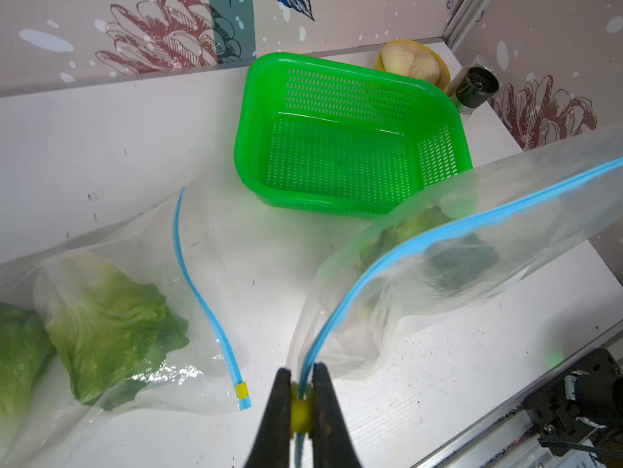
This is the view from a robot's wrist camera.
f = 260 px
How long would a straight line from the spot at pixel <214, 410> to the spot at pixel <415, 143> be?
(A) 43.4 inches (B) 86.3 inches (C) 21.9 inches
Answer: (C) 21.9 inches
From this vantage point, how far off is the spot at pixel <258, 120>?
(A) 12.0 inches (B) 17.3 inches
Answer: (B) 17.3 inches
How long would a straight line from the spot at pixel <358, 123> to the spot at pixel <135, 179> be?
(A) 16.7 inches (B) 35.4 inches (C) 3.7 inches (D) 7.9 inches
Answer: (A) 16.7 inches
For this image, is the spot at pixel <415, 143> less than 9.2 inches away from the camera?
(A) No (B) Yes
Answer: (A) No
I'm trying to tell which is farther from the camera, the spot at pixel <214, 410> or the spot at pixel <135, 179>.
(A) the spot at pixel <214, 410> (B) the spot at pixel <135, 179>
Answer: (B) the spot at pixel <135, 179>
Need depth of the spot at pixel <420, 335> from the camera.
(A) 16.8 inches (B) 35.3 inches (C) 74.3 inches
Answer: (A) 16.8 inches
How far is the spot at pixel <36, 119> from me, looking through this camera?
(A) 10.0 inches (B) 16.0 inches
Answer: (B) 16.0 inches
Not the pixel distance, the real one: how far is the spot at pixel <420, 335> from the spot at pixel <36, 119>?
(A) 61.2 inches (B) 28.0 inches (C) 41.4 inches (D) 18.9 inches
Answer: (B) 28.0 inches
